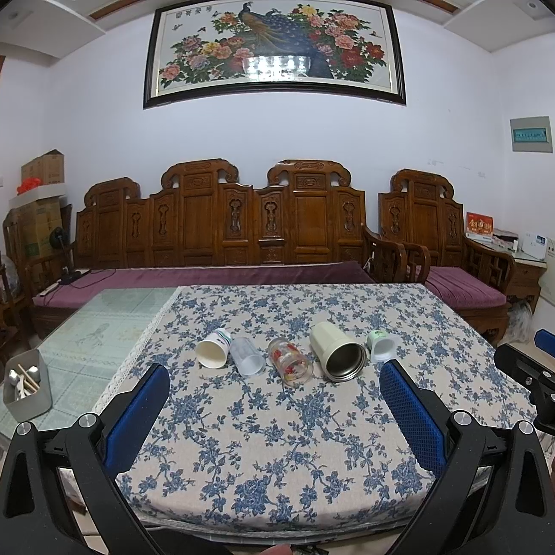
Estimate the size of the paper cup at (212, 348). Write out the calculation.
True span ≈ 9.0 cm
Opposite edges: (208, 367), (217, 328)
Apparent span = sqrt((217 - 208)^2 + (367 - 328)^2) = 40 px
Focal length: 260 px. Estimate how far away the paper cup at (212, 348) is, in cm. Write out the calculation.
Distance = focal length * true span / apparent span = 260 * 9.0 / 40 = 58.5 cm
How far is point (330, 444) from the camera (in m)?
0.364
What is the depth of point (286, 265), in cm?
156.9
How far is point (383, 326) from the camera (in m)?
0.695
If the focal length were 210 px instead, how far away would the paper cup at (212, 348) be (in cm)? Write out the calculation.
Distance = focal length * true span / apparent span = 210 * 9.0 / 40 = 47.2 cm
